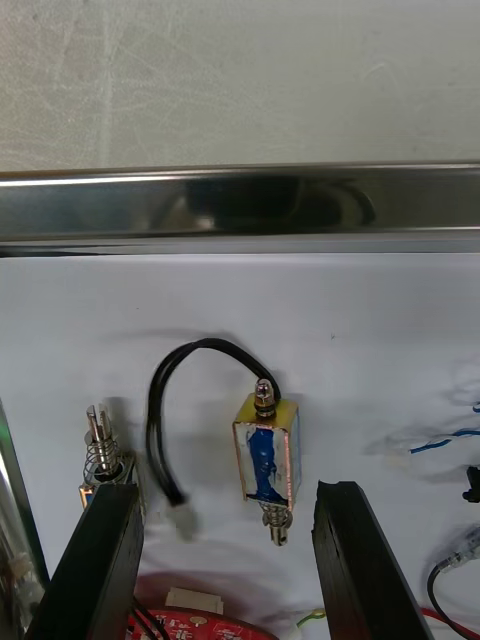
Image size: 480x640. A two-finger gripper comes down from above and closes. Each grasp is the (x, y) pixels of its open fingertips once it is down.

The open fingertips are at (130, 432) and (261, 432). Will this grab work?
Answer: No

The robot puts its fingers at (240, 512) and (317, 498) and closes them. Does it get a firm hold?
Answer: Yes

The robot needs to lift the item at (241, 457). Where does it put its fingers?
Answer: [[201, 467], [327, 465]]

